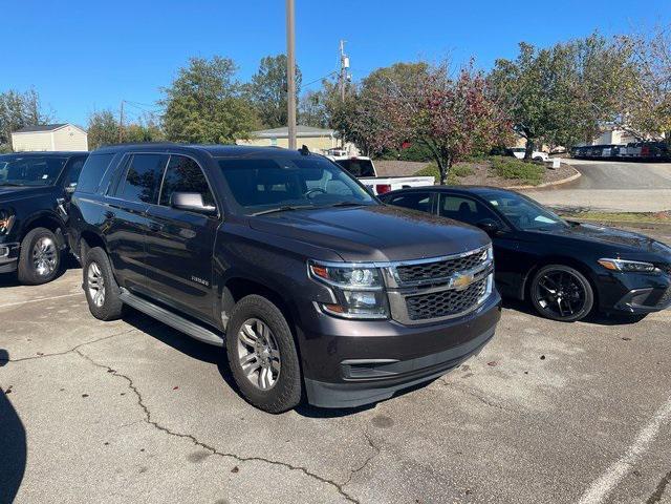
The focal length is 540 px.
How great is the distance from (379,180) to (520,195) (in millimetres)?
4618

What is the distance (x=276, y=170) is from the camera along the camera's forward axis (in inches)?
189

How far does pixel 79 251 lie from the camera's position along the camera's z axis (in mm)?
6547

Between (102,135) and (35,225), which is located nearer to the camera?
(35,225)

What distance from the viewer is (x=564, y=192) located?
26.6 m

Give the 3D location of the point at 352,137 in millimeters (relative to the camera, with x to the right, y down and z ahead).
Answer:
(1201, -7970, 37344)

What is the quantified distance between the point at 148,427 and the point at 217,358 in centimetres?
130

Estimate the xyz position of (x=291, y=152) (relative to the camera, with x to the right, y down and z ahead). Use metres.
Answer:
(-0.43, -0.97, 5.27)

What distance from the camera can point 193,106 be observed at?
123 feet

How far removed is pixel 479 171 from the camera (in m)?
31.2

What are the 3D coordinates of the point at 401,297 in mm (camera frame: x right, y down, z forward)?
(417, 290, 3426)

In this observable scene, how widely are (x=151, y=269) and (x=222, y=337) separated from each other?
3.89 ft

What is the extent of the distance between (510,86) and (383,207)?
1100 inches

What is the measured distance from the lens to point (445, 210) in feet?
23.5

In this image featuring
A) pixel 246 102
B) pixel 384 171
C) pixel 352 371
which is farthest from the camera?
pixel 246 102

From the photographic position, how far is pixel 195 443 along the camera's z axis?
11.7 ft

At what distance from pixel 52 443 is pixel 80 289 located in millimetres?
4782

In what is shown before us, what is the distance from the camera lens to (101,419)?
388 cm

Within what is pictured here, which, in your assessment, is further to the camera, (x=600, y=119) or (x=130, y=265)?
(x=600, y=119)

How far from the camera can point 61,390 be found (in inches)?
173

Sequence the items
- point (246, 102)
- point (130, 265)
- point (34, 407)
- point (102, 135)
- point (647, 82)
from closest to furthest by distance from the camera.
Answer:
point (34, 407), point (130, 265), point (647, 82), point (246, 102), point (102, 135)

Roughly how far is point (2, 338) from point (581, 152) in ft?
214

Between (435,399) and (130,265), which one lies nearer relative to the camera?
(435,399)
